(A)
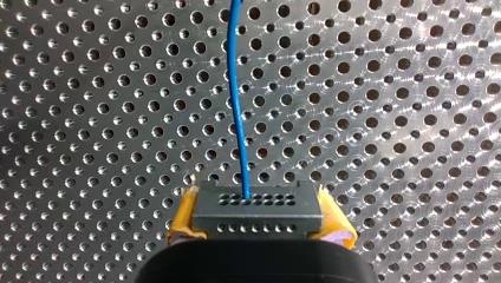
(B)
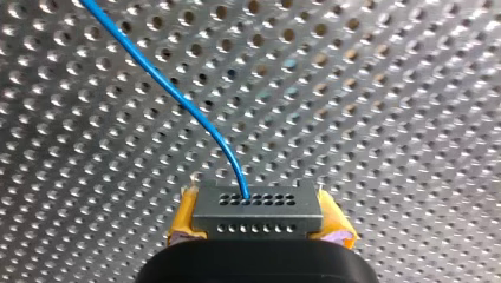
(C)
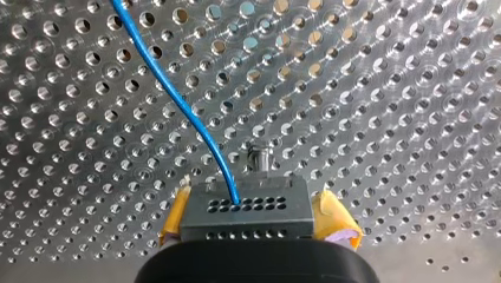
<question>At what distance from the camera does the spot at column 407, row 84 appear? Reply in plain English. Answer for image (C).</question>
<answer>Looking through the camera, the spot at column 407, row 84 is about 23 cm away.</answer>
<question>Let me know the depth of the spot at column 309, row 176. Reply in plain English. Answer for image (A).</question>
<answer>The image puts the spot at column 309, row 176 at a depth of 27 cm.</answer>
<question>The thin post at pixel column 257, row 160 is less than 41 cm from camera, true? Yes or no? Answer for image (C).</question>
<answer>Yes</answer>
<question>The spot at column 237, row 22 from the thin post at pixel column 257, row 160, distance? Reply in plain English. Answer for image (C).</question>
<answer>From the spot at column 237, row 22 to the thin post at pixel column 257, row 160 it is 9 cm.</answer>
